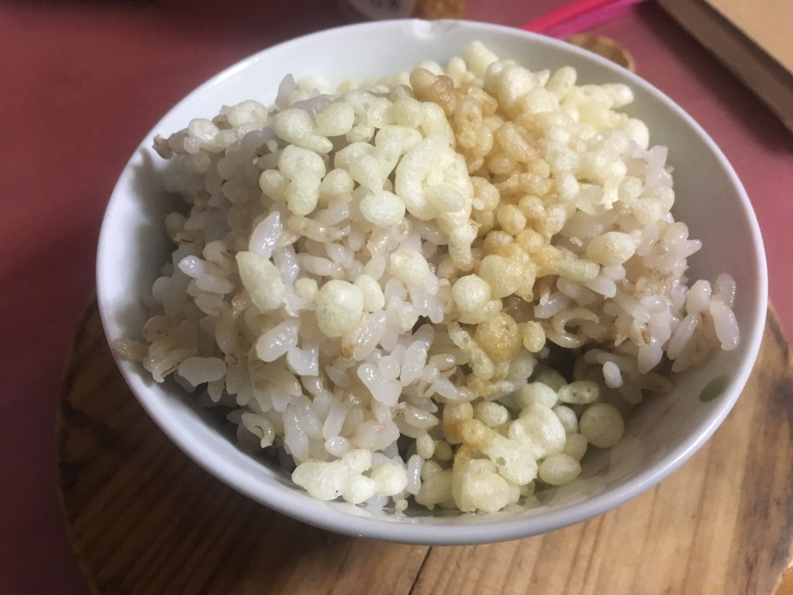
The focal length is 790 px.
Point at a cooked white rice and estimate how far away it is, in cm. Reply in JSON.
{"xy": [426, 280], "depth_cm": 13.1}
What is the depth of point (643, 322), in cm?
13.7
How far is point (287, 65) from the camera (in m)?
0.179
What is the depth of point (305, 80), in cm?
17.9
